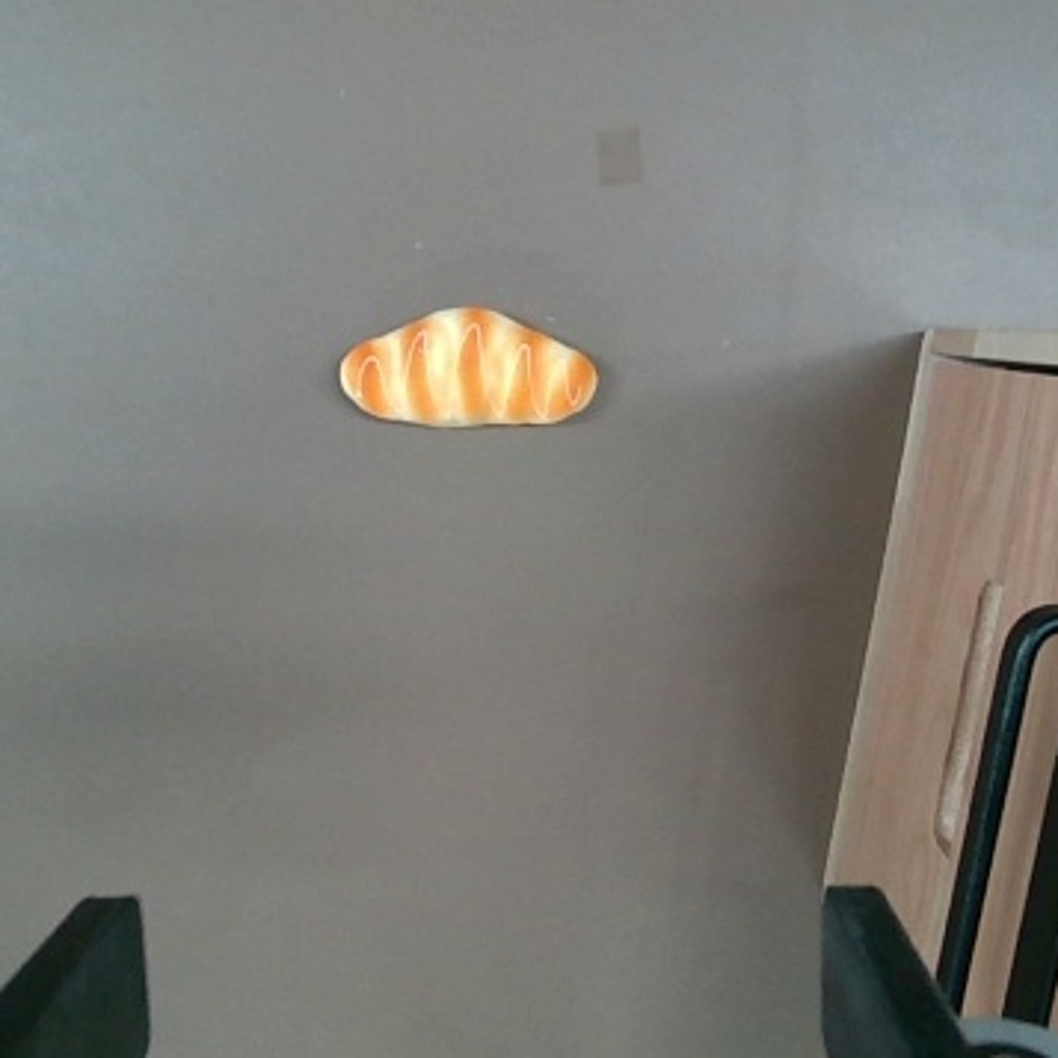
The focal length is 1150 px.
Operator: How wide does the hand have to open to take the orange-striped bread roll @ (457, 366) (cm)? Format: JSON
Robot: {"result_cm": 6.1}
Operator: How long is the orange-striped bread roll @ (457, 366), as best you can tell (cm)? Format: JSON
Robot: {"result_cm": 13.3}
